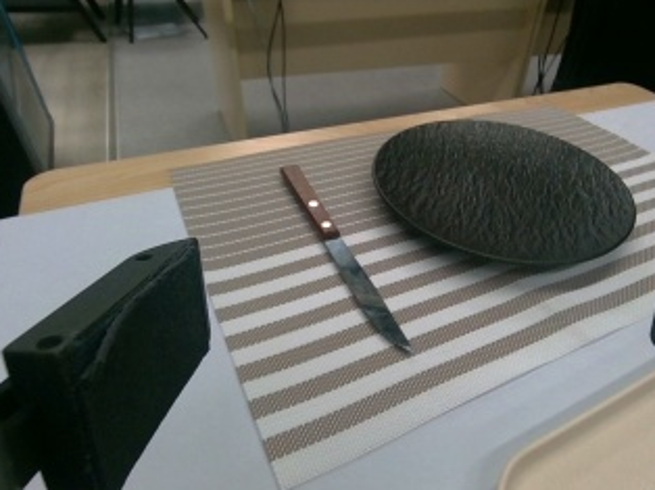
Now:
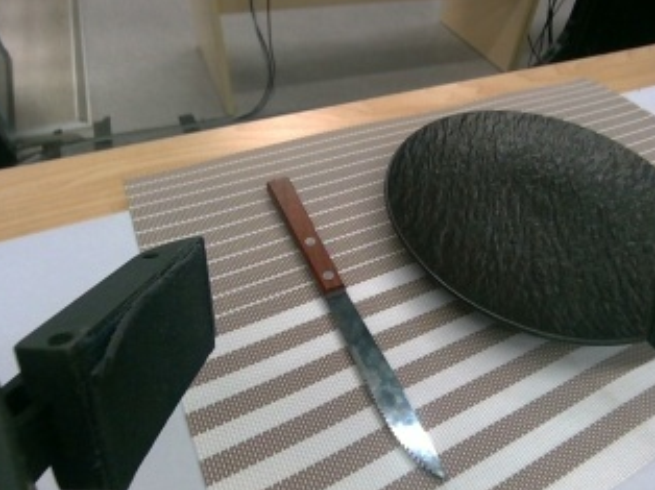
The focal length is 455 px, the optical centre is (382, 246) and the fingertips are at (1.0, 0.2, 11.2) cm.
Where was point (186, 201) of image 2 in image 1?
[217, 181]
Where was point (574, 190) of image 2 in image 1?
[529, 175]
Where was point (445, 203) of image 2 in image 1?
[421, 181]
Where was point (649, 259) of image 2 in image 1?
[585, 219]
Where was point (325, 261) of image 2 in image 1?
[324, 216]
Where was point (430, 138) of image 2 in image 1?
[411, 138]
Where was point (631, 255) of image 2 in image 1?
[571, 216]
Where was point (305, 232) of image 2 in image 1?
[310, 198]
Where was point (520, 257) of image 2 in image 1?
[480, 216]
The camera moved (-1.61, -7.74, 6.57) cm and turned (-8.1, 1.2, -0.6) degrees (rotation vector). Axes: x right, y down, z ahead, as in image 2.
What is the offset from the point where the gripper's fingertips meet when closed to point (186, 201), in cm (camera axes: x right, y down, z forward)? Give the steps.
In image 1: (217, 181)
Lens distortion: small
Corrected for the turn = (217, 181) rotated by (8.1, -1.2, 0.6) degrees = (202, 111)
Disparity in y = 111 - 201 = -90 px
Pixels from centre = 111 - 246 = -135 px
Depth = (focal length * move down - pixels from centre * move ahead) / disparity = (455 * (-7.74) - (-135) * 6.57) / (-90) = (-3521.7 - (-886.95)) / (-90) = -2634.75 / (-90) = 29.3 cm
Right of the camera = (x - centre x) * depth / focal length = (186 - 382) * 29.3 / 455 = -12.6 cm
Down from the camera = (y - centre y) * depth / focal length = (201 - 246) * 29.3 / 455 = -2.9 cm
Offset = (right, down, depth) - fingertips = (-12.6, -2.9, 29.3) - (1.0, 0.2, 11.2) = (-13.6, -3.1, 18.1) cm
If I closed now, would that point be between the fingertips? no
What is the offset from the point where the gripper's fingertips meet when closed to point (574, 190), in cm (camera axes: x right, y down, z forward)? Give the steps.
In image 1: (529, 175)
Lens distortion: small
Corrected for the turn = (529, 175) rotated by (8.1, -1.2, 0.6) degrees = (524, 109)
Disparity in y = 109 - 190 = -81 px
Pixels from centre = 109 - 246 = -137 px
Depth = (focal length * move down - pixels from centre * move ahead) / disparity = (455 * (-7.74) - (-137) * 6.57) / (-81) = (-3521.7 - (-900.09)) / (-81) = -2621.61 / (-81) = 32.4 cm
Right of the camera ~ 13.8 cm
Down from the camera ~ -4.0 cm
Offset = (right, down, depth) - fingertips = (13.8, -4.0, 32.4) - (1.0, 0.2, 11.2) = (12.8, -4.2, 21.2) cm
If I closed now, would that point be between the fingertips? no
